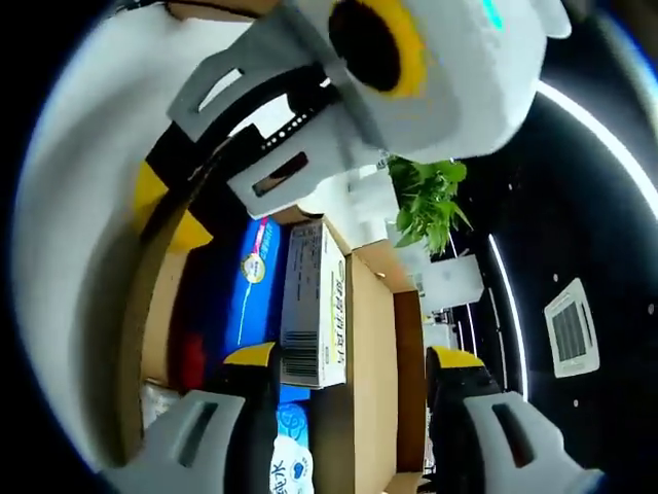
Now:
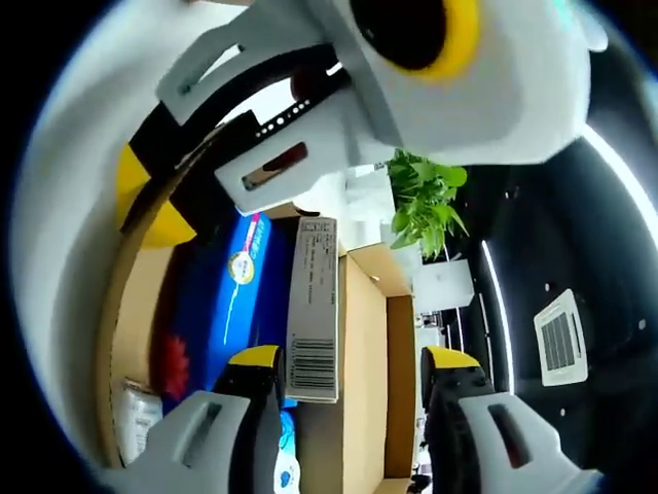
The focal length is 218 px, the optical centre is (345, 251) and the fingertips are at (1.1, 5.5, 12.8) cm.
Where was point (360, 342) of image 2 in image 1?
[368, 337]
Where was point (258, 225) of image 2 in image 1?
[266, 229]
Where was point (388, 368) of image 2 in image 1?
[397, 364]
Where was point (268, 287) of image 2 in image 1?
[278, 285]
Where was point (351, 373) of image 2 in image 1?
[360, 369]
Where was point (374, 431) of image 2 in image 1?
[385, 426]
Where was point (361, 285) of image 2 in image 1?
[367, 282]
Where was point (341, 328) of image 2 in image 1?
[349, 325]
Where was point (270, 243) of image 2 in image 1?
[280, 244]
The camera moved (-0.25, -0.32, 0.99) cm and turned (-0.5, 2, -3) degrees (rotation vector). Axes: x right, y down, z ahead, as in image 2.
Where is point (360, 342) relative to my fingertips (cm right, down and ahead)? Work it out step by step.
Match in image 1: (368, 337)
Lens distortion: small
Corrected for the turn = (368, 337) rotated by (0.5, -2, 3) degrees = (356, 335)
Shift in y = 335 - 342 = -7 px, too small to triangulate
Depth by eye ≈ 19.6 cm
Right of the camera ≈ 1.4 cm
Down from the camera ≈ 8.8 cm
Offset = (right, down, depth) - fingertips = (1.4, 8.8, 19.6) - (1.1, 5.5, 12.8) = (0.3, 3.3, 6.8) cm
Between the fingers? no
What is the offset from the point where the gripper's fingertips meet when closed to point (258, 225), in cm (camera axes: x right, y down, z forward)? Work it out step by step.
Match in image 1: (266, 229)
Lens distortion: small
Corrected for the turn = (266, 229) rotated by (0.5, -2, 3) degrees = (259, 222)
Shift in y = 222 - 225 = -3 px, too small to triangulate
Depth by eye ≈ 13.6 cm
Right of the camera ≈ -5.8 cm
Down from the camera ≈ -1.7 cm
Offset = (right, down, depth) - fingertips = (-5.8, -1.7, 13.6) - (1.1, 5.5, 12.8) = (-6.9, -7.2, 0.8) cm
Between the fingers? no
